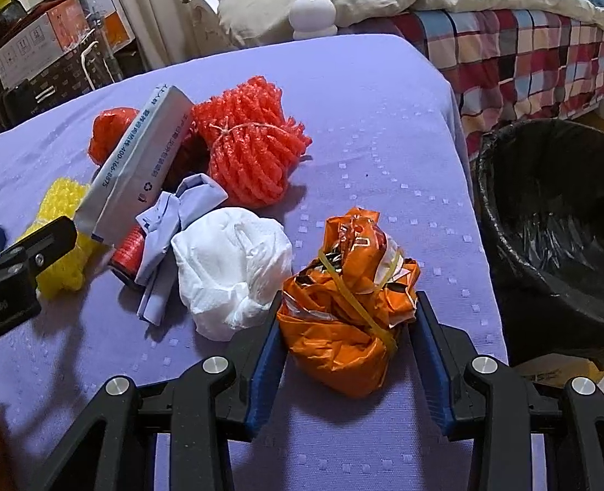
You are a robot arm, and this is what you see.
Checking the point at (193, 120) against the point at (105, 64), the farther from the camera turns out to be the point at (105, 64).
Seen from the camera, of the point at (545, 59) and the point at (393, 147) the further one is the point at (545, 59).
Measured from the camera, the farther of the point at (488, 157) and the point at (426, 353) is the point at (488, 157).
